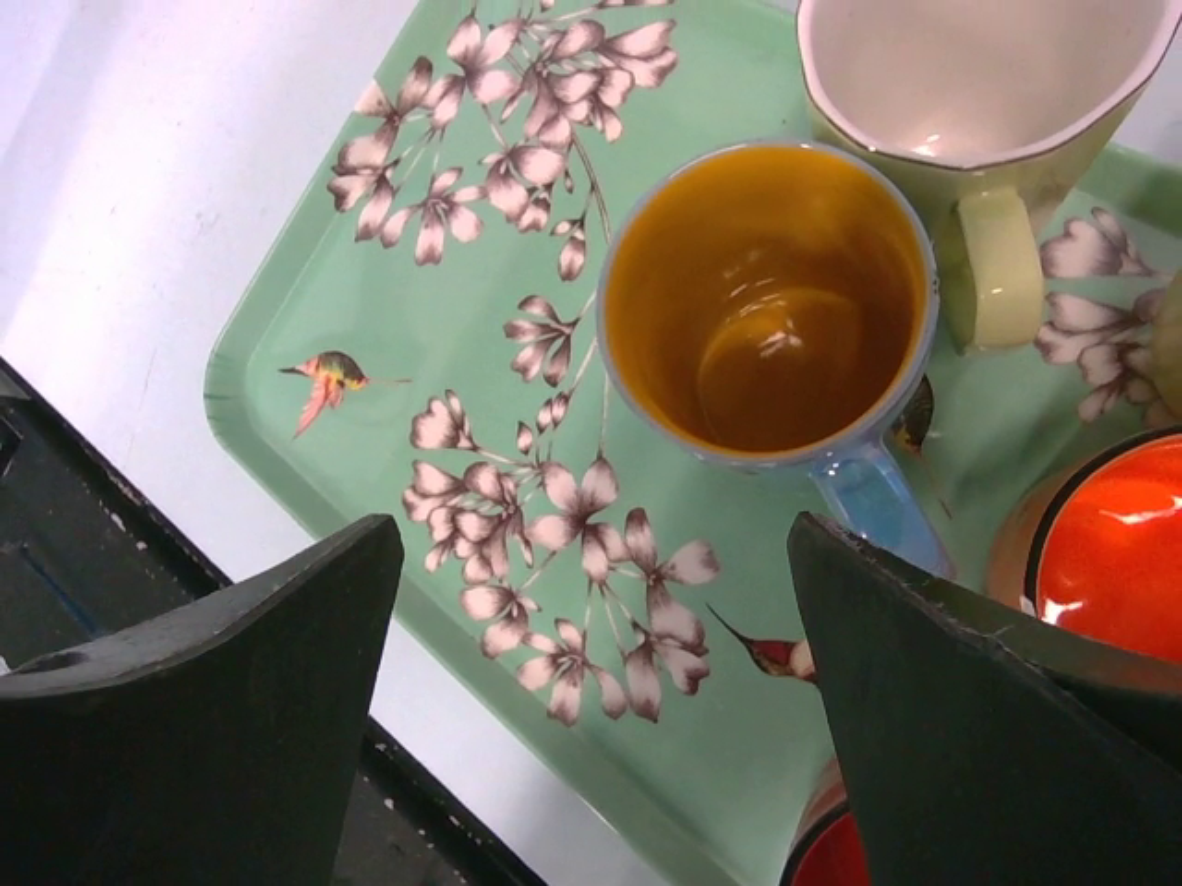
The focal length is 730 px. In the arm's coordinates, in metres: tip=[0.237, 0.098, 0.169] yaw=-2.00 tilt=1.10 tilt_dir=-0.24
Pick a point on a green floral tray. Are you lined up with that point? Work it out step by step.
Green floral tray: at (580, 554)
Where the gripper would land if lowered vertically: (727, 551)
Offset right in the image ≈ -0.063 m
Offset up in the image ≈ 0.001 m
Image right, in the arm's axes = (cos(yaw), sin(yaw)) = (cos(-2.00), sin(-2.00)) = (-0.416, -0.909)
Image up, in the arm's axes = (-sin(yaw), cos(yaw)) = (0.909, -0.416)
Move = offset right * image right + offset up * image up = -0.063 * (-0.416, -0.909) + 0.001 * (0.909, -0.416) = (0.027, 0.057) m
Target = tip + move = (0.237, 0.098) + (0.027, 0.057) = (0.264, 0.155) m
Distance to move = sqrt(0.027^2 + 0.057^2) = 0.063 m
Lined up (within 0.02 m)? 0.063 >= 0.02, so no
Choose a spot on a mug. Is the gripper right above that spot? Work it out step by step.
Mug: at (769, 299)
Where the gripper would land if lowered vertically: (727, 551)
Offset right in the image ≈ 0.023 m
Offset up in the image ≈ 0.097 m
Image right, in the arm's axes = (cos(yaw), sin(yaw)) = (cos(-2.00), sin(-2.00)) = (-0.416, -0.909)
Image up, in the arm's axes = (-sin(yaw), cos(yaw)) = (0.909, -0.416)
Move = offset right * image right + offset up * image up = 0.023 * (-0.416, -0.909) + 0.097 * (0.909, -0.416) = (0.079, -0.061) m
Target = tip + move = (0.237, 0.098) + (0.079, -0.061) = (0.316, 0.037) m
Distance to move = sqrt(0.079^2 + (-0.061)^2) = 0.100 m
Lined up (within 0.02 m)? 0.100 >= 0.02, so no
